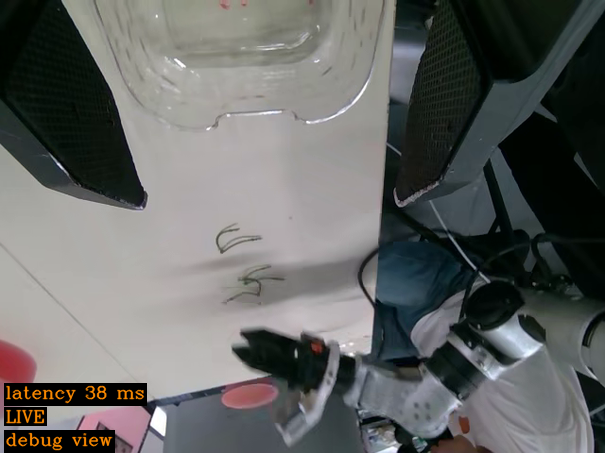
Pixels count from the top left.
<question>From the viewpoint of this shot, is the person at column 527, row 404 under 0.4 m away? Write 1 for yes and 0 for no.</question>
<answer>0</answer>
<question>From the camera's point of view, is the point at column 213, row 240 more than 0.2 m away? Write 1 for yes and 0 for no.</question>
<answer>1</answer>
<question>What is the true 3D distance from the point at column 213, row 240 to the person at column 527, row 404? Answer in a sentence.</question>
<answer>Measured in 3D, the distance from the point at column 213, row 240 to the person at column 527, row 404 is 0.773 m.</answer>
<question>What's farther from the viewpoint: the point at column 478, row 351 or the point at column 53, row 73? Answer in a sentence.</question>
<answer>Between the point at column 478, row 351 and the point at column 53, row 73, the greater distance from the camera belongs to the point at column 478, row 351.</answer>
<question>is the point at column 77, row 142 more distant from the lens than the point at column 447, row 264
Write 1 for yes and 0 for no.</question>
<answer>0</answer>
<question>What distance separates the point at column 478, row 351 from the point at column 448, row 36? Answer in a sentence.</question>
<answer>Measured in 3D, the distance from the point at column 478, row 351 to the point at column 448, row 36 is 0.410 m.</answer>
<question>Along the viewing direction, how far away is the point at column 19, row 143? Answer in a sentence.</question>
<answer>The camera sees the point at column 19, row 143 at a depth of 0.064 m.</answer>
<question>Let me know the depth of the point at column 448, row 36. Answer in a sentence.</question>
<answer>The camera is separated from the point at column 448, row 36 by 0.066 m.</answer>
